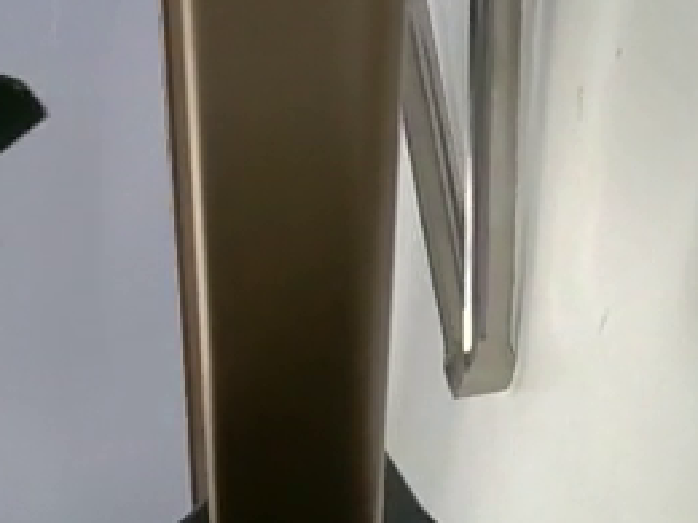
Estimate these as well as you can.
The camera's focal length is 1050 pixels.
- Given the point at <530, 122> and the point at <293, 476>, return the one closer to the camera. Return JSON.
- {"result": "point at <293, 476>"}
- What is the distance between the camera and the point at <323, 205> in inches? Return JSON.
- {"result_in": 2.4}
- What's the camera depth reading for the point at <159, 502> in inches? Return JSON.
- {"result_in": 33.4}
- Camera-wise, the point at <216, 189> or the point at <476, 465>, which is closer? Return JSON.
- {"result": "point at <216, 189>"}
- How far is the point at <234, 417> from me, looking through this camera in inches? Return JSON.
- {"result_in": 2.6}
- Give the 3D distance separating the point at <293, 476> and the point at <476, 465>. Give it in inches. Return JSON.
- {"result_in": 17.1}
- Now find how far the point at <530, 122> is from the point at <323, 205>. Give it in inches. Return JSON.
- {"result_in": 14.4}
